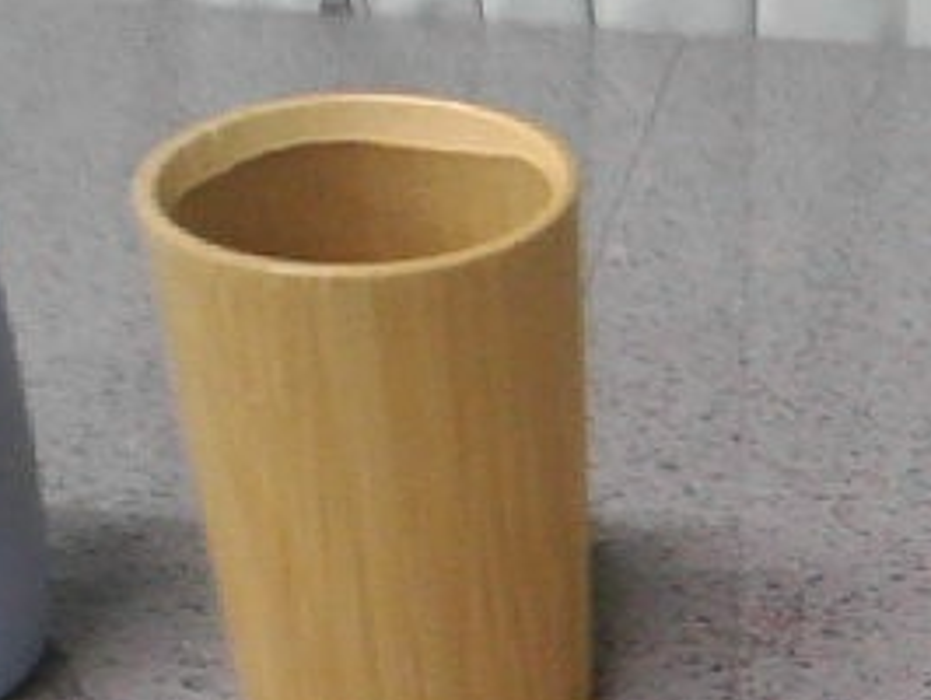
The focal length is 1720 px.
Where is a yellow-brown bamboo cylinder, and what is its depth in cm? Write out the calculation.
Location: (341, 411)
Endpoints: (194, 462), (582, 446)
Size in the image = sqrt((582 - 194)^2 + (462 - 446)^2) = 388 px
Actual size ≈ 7.5 cm
Distance from the camera = focal length * actual size / size in the image = 1720 * 7.5 / 388 = 33.2 cm
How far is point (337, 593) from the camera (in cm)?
33.4
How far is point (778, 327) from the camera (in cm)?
54.8
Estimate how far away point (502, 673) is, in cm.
35.6
